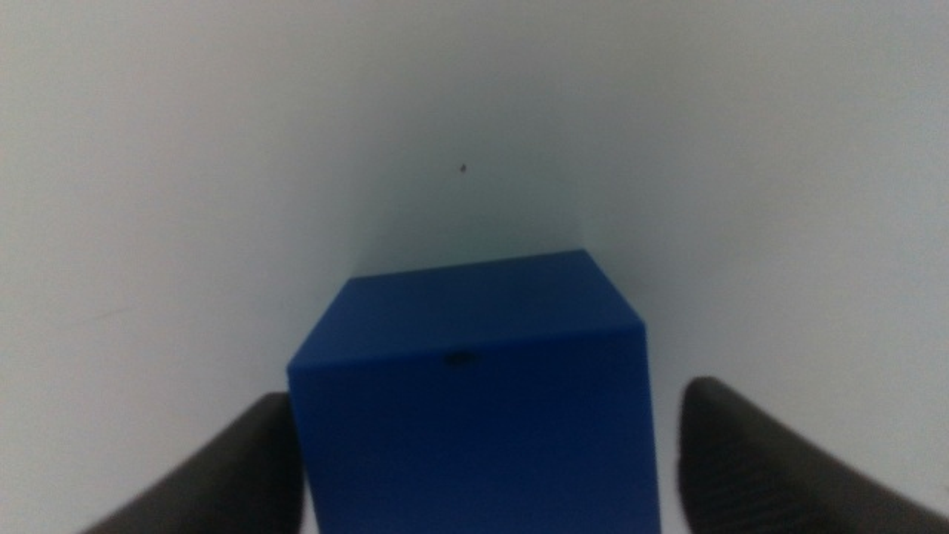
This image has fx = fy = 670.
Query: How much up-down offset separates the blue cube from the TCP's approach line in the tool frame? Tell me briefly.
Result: Just 2.2 cm up.
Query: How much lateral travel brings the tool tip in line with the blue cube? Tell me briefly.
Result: From here, 0.5 cm to the left.
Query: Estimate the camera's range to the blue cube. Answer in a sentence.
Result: That's 10.0 cm.
